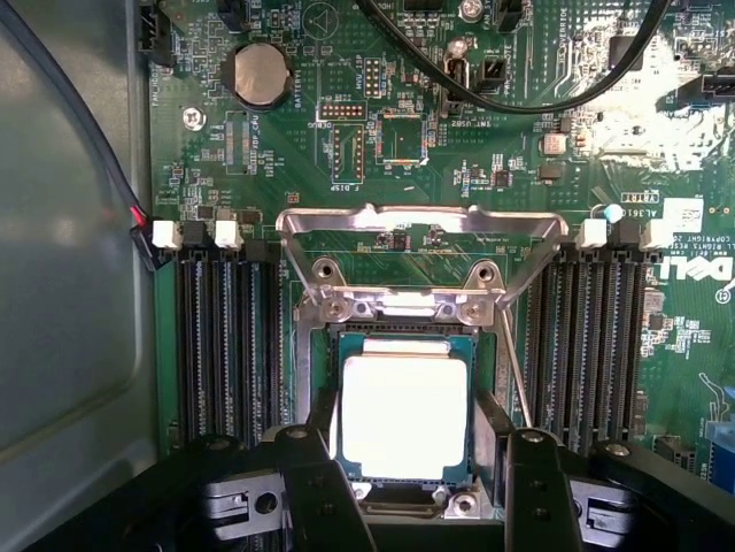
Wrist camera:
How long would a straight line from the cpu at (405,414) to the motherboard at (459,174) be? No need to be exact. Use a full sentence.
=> The real-world distance between the cpu at (405,414) and the motherboard at (459,174) is approximately 8 centimetres.
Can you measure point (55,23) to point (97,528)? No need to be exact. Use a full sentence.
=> In the real scene, point (55,23) and point (97,528) are separated by 12 centimetres, point to point.
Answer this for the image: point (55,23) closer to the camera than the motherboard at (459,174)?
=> yes
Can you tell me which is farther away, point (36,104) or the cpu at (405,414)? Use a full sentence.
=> Of point (36,104) and the cpu at (405,414), the camera is farther from the cpu at (405,414).
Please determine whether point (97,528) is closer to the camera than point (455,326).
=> yes
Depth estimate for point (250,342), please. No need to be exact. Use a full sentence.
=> In this image, the depth of point (250,342) is roughly 16 centimetres.
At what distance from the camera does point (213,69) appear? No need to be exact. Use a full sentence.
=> The distance from the camera to point (213,69) is 16 centimetres.
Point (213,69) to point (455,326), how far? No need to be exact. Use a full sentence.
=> The segment joining point (213,69) and point (455,326) has a length of 12 centimetres.
